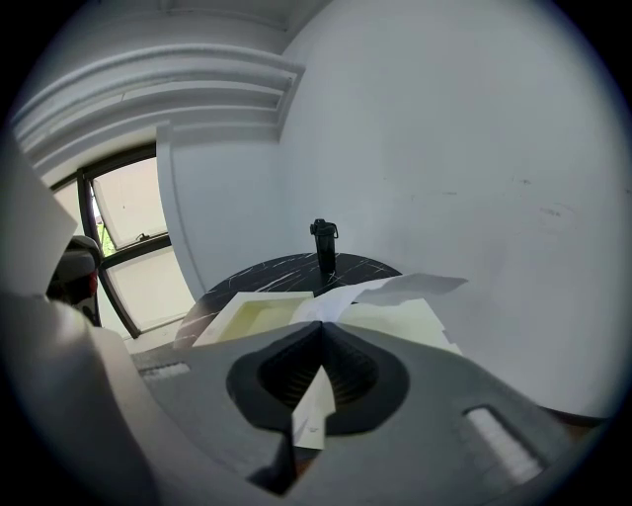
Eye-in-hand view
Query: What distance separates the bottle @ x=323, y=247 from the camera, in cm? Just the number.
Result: 58.6
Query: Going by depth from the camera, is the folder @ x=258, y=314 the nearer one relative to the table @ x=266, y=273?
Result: yes
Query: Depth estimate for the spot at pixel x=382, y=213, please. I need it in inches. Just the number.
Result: 27.0
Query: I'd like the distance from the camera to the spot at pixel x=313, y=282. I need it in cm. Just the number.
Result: 55.6
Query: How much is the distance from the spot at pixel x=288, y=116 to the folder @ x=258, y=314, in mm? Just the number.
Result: 1482
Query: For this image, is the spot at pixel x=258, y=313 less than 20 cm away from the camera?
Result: no
